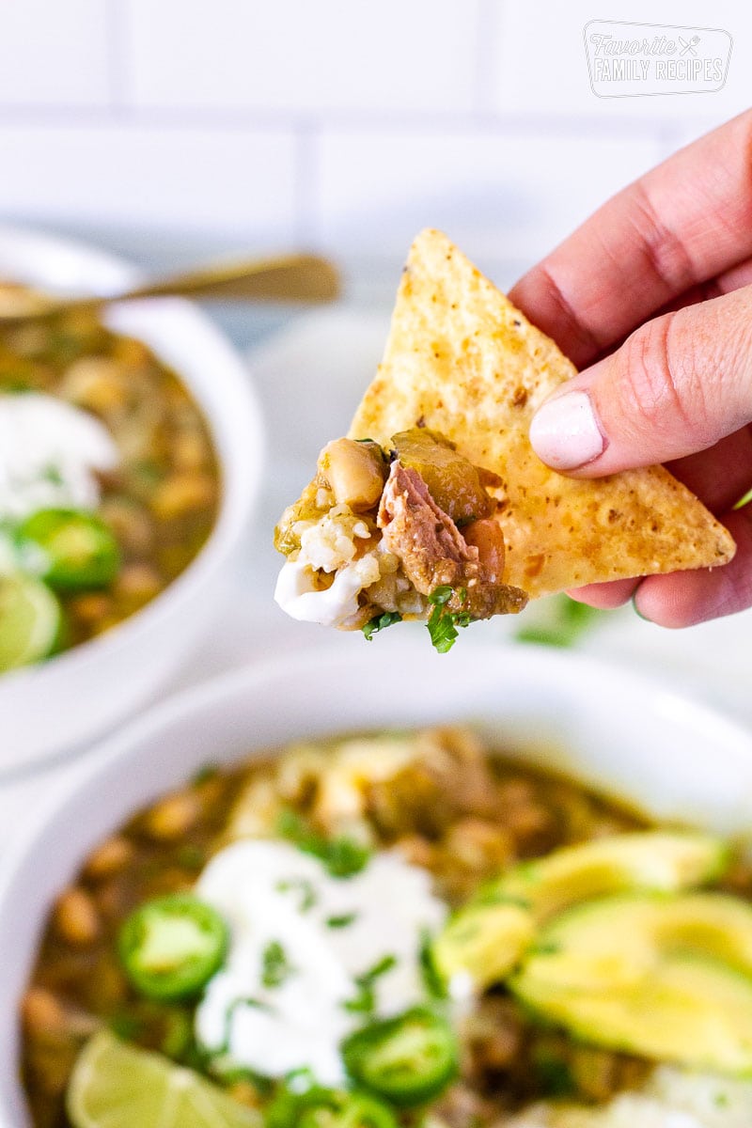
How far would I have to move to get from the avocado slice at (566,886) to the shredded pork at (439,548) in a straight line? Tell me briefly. About 156 millimeters.
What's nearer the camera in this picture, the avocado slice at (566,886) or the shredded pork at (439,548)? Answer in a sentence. The nearer one is the shredded pork.
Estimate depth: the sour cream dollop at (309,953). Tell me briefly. Close to 379 millimeters.
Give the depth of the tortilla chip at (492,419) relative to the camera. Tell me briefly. 299 millimeters, roughly.
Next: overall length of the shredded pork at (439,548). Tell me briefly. Around 25 millimeters, longest side.
